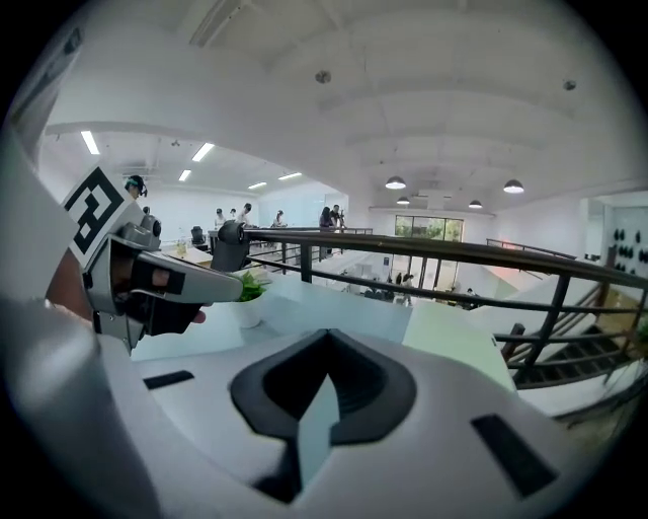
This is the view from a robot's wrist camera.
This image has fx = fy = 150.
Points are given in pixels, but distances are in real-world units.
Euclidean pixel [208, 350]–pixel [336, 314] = 40 cm
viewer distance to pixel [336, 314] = 51 cm
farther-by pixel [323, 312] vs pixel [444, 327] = 20 cm
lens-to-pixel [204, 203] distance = 524 cm
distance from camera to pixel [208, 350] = 29 cm
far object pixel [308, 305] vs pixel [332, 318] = Pixel [308, 305]
